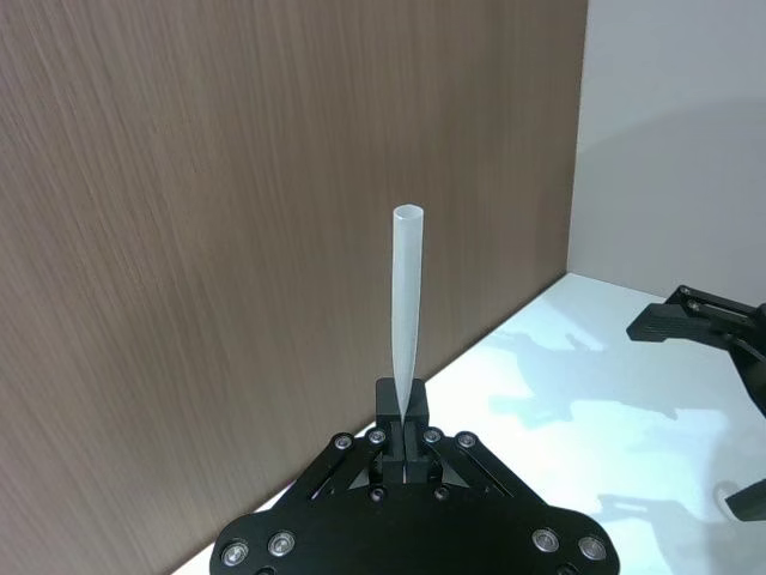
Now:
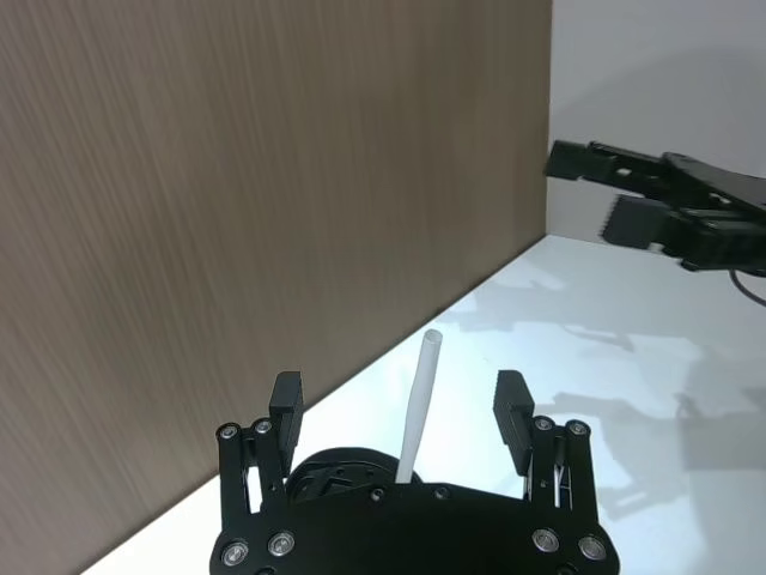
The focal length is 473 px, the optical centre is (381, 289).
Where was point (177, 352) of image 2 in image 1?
[190, 417]
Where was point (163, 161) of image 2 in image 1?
[182, 230]
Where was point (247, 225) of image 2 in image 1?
[265, 287]
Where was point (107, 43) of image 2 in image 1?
[129, 118]
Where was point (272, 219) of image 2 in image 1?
[290, 280]
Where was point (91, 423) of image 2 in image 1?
[100, 493]
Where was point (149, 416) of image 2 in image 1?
[159, 481]
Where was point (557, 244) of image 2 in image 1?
[578, 284]
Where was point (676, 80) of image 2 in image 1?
[712, 131]
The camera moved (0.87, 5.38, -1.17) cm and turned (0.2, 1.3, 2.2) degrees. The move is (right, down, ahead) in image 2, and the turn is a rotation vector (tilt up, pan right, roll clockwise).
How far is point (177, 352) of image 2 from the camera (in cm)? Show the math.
In image 1: (190, 417)
Lens distortion: small
Corrected for the turn = (190, 417) rotated by (-0.2, -1.3, -2.2) degrees = (182, 428)
Disparity in y = 428 - 352 = 76 px
Pixels from centre = 428 - 289 = 139 px
Depth = (focal length * move down - pixels from centre * move ahead) / disparity = (473 * 5.38 - 139 * (-1.17)) / 76 = (2544.74 - (-162.63)) / 76 = 2707.37 / 76 = 35.6 cm
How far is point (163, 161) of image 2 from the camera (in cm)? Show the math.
In image 1: (182, 230)
Lens distortion: small
Corrected for the turn = (182, 230) rotated by (-0.2, -1.3, -2.2) degrees = (167, 239)
Disparity in y = 239 - 161 = 78 px
Pixels from centre = 239 - 289 = -50 px
Depth = (focal length * move down - pixels from centre * move ahead) / disparity = (473 * 5.38 - (-50) * (-1.17)) / 78 = (2544.74 - 58.5) / 78 = 2486.24 / 78 = 31.9 cm
